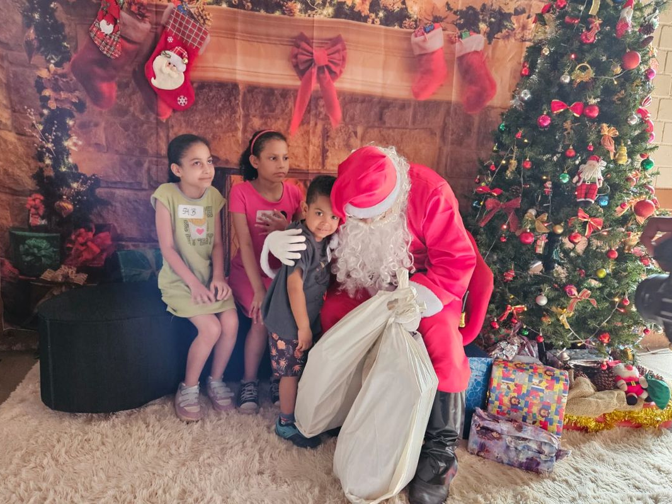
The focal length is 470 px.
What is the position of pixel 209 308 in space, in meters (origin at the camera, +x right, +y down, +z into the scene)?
(-0.57, 0.25, 2.09)

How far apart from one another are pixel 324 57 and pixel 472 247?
4.60ft

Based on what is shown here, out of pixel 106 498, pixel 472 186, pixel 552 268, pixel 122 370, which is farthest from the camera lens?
pixel 472 186

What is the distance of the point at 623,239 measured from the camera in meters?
2.21

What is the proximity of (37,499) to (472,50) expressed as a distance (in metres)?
2.91

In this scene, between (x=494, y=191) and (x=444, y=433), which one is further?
(x=494, y=191)

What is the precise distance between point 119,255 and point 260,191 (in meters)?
0.95

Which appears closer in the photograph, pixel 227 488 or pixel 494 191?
pixel 227 488

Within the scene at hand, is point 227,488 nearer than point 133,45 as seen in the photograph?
Yes

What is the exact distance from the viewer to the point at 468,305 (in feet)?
6.44

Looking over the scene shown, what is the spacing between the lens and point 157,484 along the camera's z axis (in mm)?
1612

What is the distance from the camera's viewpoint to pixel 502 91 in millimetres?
2785

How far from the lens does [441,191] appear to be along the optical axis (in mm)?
1821

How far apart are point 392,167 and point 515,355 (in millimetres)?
1177

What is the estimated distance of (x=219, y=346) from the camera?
85.2 inches

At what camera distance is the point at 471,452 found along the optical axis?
6.34ft

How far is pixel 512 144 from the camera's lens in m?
2.37

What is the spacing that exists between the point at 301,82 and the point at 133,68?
88cm

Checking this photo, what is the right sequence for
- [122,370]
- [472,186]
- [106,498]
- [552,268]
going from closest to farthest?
[106,498], [122,370], [552,268], [472,186]

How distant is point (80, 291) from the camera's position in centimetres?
224

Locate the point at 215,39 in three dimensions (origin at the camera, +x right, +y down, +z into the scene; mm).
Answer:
(-633, -1111, 2420)

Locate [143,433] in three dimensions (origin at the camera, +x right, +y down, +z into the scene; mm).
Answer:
(-790, 744, 1888)

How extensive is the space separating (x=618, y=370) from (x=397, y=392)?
1.37m
